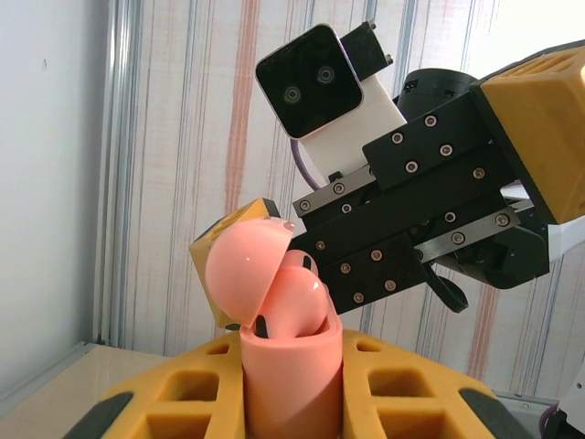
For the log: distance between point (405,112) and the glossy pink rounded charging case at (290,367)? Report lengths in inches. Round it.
8
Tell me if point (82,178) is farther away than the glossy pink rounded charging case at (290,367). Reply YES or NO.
YES
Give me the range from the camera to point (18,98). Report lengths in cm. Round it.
57
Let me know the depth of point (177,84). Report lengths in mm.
716
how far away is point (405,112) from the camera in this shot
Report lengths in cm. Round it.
23
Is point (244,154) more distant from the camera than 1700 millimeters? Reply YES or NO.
NO
